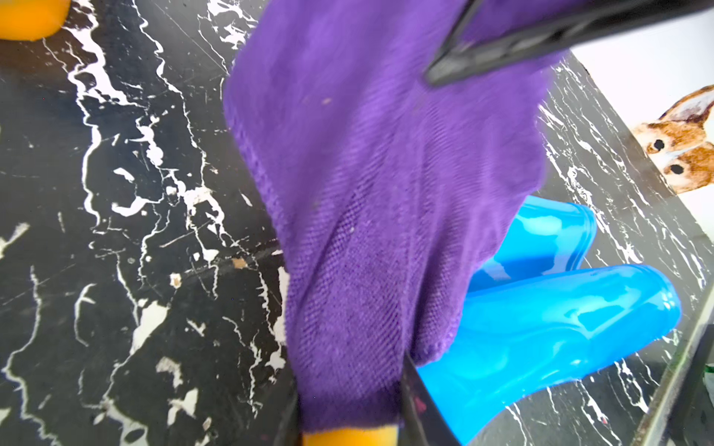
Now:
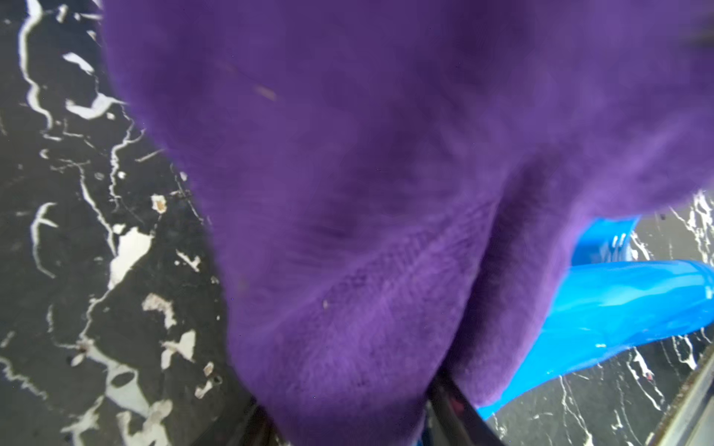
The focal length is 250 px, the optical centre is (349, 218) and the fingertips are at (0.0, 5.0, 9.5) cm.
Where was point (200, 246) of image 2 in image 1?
[207, 315]
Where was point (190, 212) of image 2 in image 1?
[200, 286]
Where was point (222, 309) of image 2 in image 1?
[222, 367]
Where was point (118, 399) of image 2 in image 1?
out of view
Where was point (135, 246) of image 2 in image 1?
[154, 317]
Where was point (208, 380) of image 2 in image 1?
[206, 434]
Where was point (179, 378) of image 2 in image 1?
[181, 433]
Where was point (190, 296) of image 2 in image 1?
[195, 358]
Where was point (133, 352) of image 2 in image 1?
[145, 410]
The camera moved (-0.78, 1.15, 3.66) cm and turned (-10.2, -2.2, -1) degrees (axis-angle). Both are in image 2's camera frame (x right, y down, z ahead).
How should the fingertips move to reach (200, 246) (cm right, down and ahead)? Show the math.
Same point in image 1: (207, 315)
Lens distortion: small
Without the rotation = (207, 315) rotated by (10.2, 2.2, 1) degrees = (225, 263)
Parallax in x = 225 - 200 = 25 px
Pixels from centre = 225 - 349 = -124 px
Depth = (focal length * move right - pixels from centre * move ahead) / parallax = (250 * (-0.78) - (-124) * 3.66) / 25 = (-195 - (-453.84)) / 25 = 258.84 / 25 = 10.4 cm
Right of the camera = (x - centre x) * depth / focal length = (200 - 349) * 10.4 / 250 = -6.2 cm
Down from the camera = (y - centre y) * depth / focal length = (246 - 218) * 10.4 / 250 = 1.2 cm
Offset = (right, down, depth) - fingertips = (-6.2, 1.2, 10.4) - (0.0, 5.0, 9.5) = (-6.2, -3.8, 0.9) cm
Between the fingers? no
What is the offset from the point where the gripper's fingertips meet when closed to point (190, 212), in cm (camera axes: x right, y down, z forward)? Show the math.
Same point in image 1: (200, 286)
Lens distortion: small
Without the rotation = (200, 286) rotated by (10.2, 2.2, 1) degrees = (216, 237)
Parallax in x = 216 - 190 = 26 px
Pixels from centre = 216 - 349 = -133 px
Depth = (focal length * move right - pixels from centre * move ahead) / parallax = (250 * (-0.78) - (-133) * 3.66) / 26 = (-195 - (-486.78)) / 26 = 291.78 / 26 = 11.2 cm
Right of the camera = (x - centre x) * depth / focal length = (190 - 349) * 11.2 / 250 = -7.1 cm
Down from the camera = (y - centre y) * depth / focal length = (212 - 218) * 11.2 / 250 = -0.3 cm
Offset = (right, down, depth) - fingertips = (-7.1, -0.3, 11.2) - (0.0, 5.0, 9.5) = (-7.1, -5.3, 1.7) cm
Between the fingers? no
